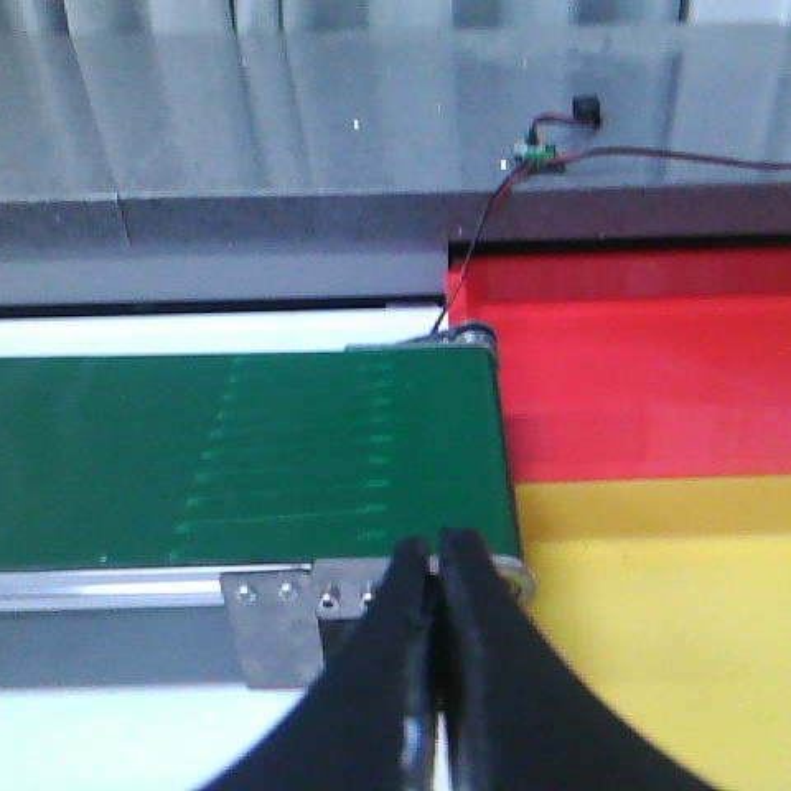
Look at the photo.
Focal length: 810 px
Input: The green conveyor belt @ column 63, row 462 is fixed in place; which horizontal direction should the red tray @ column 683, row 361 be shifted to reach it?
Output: left
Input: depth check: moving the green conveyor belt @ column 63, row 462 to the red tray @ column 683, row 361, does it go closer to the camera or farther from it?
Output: farther
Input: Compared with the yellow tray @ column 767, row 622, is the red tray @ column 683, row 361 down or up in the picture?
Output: up
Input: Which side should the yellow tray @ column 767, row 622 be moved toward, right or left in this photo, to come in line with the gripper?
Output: left
